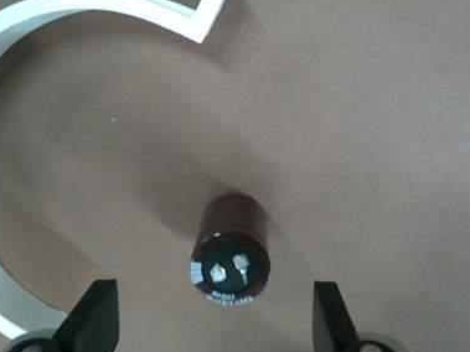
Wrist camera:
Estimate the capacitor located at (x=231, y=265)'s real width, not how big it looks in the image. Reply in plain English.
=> The capacitor located at (x=231, y=265) measures 2.5 cm across.
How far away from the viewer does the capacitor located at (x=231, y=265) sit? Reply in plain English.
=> The distance from the camera to the capacitor located at (x=231, y=265) is 16.7 cm.
